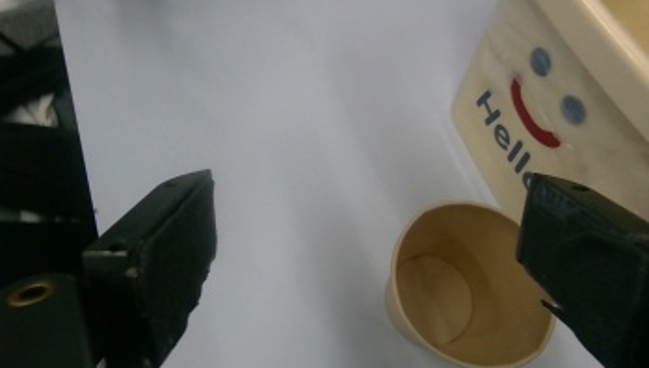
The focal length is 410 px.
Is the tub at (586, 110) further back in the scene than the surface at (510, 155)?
No.

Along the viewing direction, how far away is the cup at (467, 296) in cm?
Its depth is about 25 cm.

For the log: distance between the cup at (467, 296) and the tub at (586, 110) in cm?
Straight line: 13 cm.

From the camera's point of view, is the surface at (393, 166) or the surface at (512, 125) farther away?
The surface at (393, 166) sits farther back.

